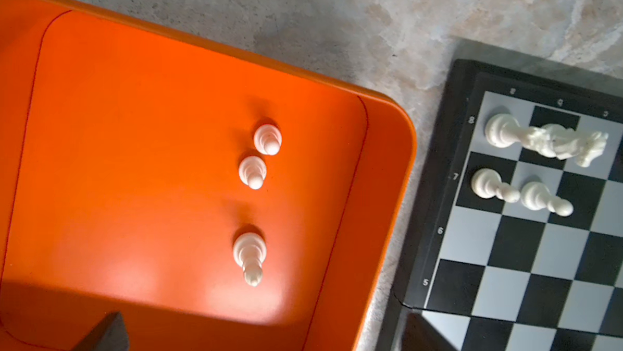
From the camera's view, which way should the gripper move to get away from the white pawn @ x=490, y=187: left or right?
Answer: Left
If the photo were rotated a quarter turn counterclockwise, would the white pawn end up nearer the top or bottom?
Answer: Top
